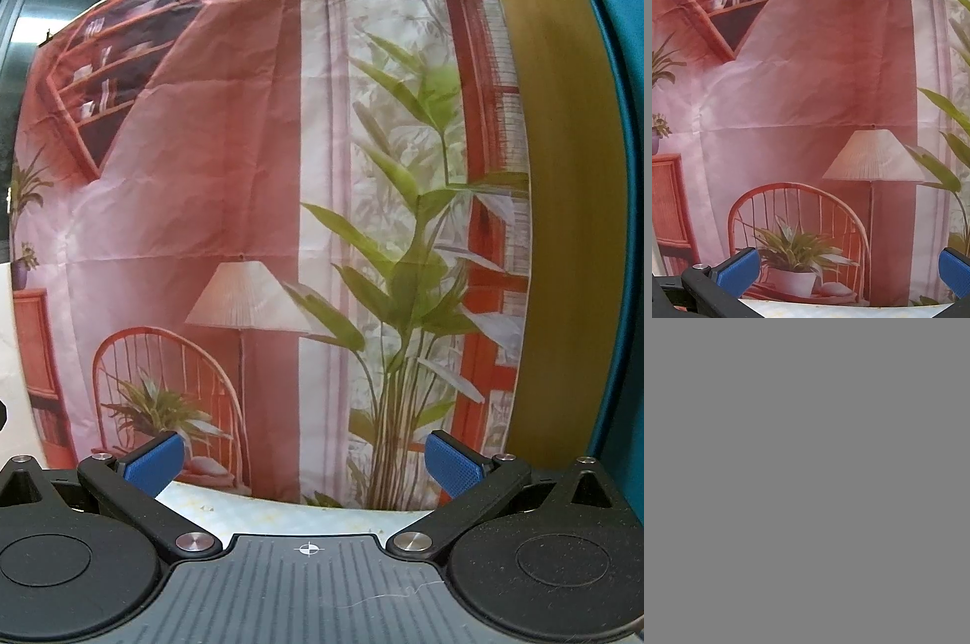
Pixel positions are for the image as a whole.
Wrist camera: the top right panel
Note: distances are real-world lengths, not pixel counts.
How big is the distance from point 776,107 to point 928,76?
379 mm

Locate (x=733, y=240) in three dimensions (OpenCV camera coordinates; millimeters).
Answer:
(-239, 237, 792)

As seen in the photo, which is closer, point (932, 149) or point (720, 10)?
point (932, 149)

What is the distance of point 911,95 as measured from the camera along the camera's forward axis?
2.016 feet

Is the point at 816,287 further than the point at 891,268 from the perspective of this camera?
Yes

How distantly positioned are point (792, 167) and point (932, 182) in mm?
350

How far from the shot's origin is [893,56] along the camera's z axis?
61.3cm

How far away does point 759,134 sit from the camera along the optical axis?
72.1cm

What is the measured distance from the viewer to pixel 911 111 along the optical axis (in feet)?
2.032

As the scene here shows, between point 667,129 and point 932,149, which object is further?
point 667,129

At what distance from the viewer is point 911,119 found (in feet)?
2.039

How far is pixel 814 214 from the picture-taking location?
71.4cm

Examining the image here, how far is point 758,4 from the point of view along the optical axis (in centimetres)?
67.0

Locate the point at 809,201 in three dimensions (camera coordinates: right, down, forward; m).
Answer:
(-0.004, 0.108, 0.712)

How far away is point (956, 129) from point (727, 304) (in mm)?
654

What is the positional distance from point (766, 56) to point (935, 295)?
0.805 metres

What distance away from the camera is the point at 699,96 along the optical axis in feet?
2.465
